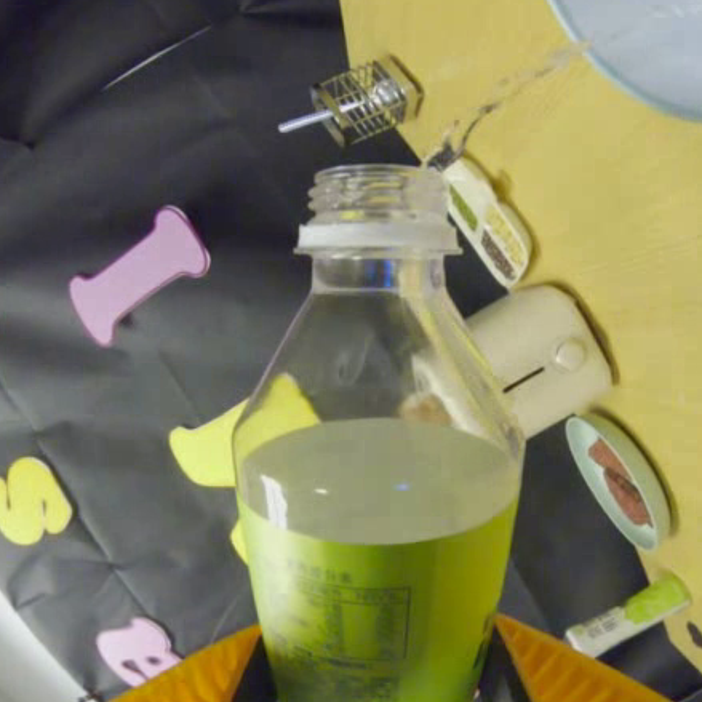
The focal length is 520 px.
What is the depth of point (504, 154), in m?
0.458
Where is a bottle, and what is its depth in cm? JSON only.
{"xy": [374, 443], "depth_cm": 9.2}
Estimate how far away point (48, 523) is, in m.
0.889
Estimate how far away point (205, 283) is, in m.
0.816
